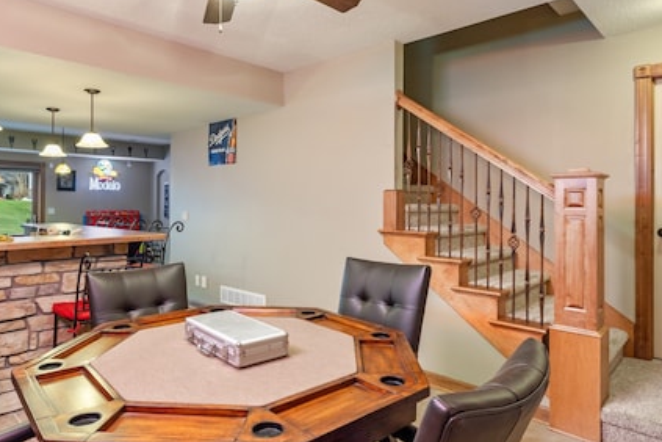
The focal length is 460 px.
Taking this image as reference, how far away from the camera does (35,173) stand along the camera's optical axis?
837 cm

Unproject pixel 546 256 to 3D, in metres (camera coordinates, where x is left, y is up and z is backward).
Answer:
(-1.73, -0.28, -3.90)

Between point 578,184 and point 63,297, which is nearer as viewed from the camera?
point 578,184

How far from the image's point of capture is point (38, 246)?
2.91 metres

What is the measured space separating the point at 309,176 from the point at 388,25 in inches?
57.7

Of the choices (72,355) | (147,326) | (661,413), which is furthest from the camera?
(661,413)

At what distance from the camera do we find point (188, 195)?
5.56m

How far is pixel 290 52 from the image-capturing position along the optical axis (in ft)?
12.5

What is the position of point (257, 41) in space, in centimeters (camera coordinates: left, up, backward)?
(59, 142, -356)

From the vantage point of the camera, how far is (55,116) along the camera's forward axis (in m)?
5.36

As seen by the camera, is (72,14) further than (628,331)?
No

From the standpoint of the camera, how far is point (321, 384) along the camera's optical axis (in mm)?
1322

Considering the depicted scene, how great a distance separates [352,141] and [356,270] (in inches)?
64.8

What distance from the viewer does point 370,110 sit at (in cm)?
376

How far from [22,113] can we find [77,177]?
423 cm

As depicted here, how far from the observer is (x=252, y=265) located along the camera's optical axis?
15.5 feet

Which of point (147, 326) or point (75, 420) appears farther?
point (147, 326)

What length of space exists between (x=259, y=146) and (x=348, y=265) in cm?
253

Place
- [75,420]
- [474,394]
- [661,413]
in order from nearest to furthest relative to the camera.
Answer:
[474,394], [75,420], [661,413]

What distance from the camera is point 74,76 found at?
3.40 m

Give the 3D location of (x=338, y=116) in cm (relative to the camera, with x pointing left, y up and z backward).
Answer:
(-5, 91, -398)

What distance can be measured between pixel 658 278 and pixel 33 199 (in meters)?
9.55

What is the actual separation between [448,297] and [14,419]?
9.28 ft
